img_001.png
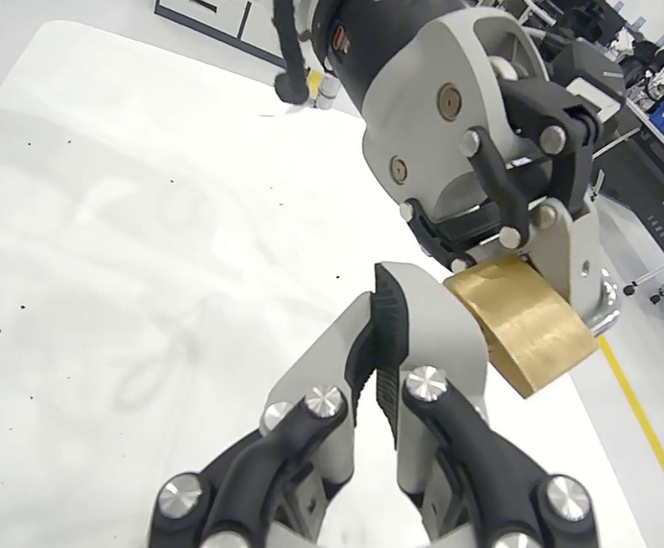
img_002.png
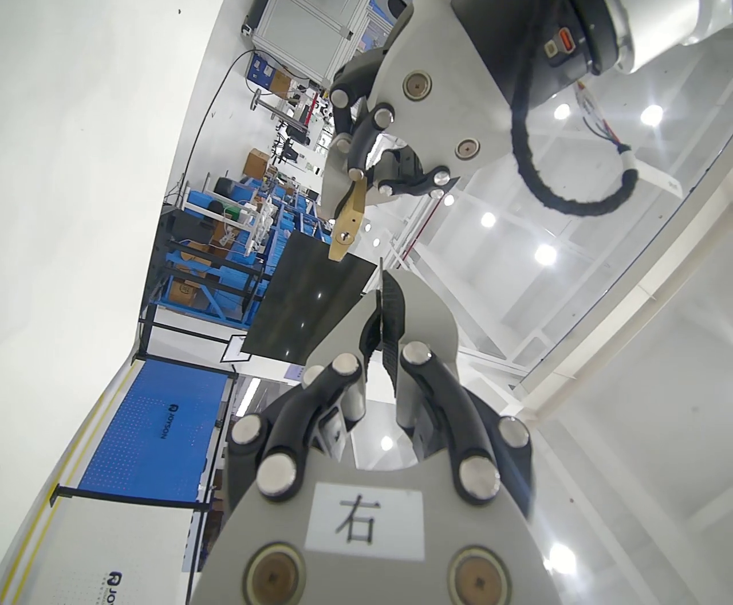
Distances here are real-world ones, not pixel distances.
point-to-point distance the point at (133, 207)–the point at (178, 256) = 2.35 m
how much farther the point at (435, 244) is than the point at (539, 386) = 2.40 m
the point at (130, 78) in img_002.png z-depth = 0.20 m
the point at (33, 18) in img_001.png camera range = 1.52 m
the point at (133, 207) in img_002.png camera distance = 0.31 m
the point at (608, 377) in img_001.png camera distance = 1.70 m
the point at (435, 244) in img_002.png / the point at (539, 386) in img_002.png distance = 3.00 m
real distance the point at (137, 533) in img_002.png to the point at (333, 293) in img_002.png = 2.55 m
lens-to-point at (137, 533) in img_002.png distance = 1.96 m
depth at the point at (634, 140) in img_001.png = 2.60 m
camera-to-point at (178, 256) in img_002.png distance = 2.23 m
